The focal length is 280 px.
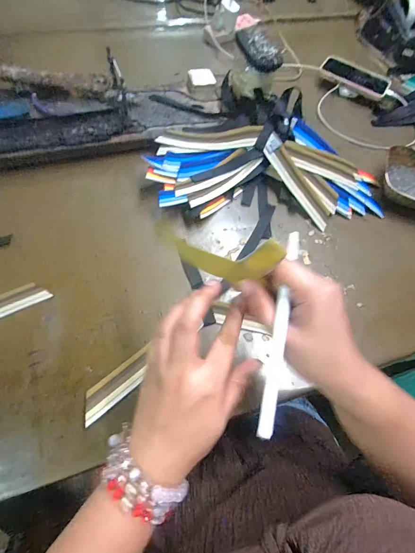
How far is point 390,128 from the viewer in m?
0.62

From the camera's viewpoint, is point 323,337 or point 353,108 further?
point 353,108

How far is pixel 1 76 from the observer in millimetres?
455

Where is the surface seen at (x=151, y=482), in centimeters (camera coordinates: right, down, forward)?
(-4.0, 14.6, 19.8)

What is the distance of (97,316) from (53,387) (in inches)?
3.66

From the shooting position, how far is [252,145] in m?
0.47

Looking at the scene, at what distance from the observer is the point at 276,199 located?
0.47 metres

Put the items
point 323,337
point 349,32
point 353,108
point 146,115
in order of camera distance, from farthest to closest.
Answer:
point 349,32, point 353,108, point 146,115, point 323,337

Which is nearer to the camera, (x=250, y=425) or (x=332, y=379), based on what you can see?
(x=332, y=379)

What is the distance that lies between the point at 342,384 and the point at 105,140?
0.49 metres

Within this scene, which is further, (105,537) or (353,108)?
(353,108)

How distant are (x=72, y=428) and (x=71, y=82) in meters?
0.51

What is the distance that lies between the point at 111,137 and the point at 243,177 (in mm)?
231

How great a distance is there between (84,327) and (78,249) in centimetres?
12.3

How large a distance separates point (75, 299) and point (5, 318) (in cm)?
8.5

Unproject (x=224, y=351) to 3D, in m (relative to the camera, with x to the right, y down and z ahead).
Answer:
(0.013, 0.058, 0.217)

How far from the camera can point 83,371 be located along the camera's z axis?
1.098 feet

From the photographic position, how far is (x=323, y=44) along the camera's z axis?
0.95 metres

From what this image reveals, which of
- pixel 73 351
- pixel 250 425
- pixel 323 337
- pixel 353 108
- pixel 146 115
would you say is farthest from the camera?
pixel 353 108

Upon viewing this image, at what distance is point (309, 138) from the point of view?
48.4cm

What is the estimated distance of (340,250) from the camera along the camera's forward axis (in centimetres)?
44.5

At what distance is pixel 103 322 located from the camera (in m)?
0.36

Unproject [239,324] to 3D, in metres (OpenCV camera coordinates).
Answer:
(0.027, 0.040, 0.233)
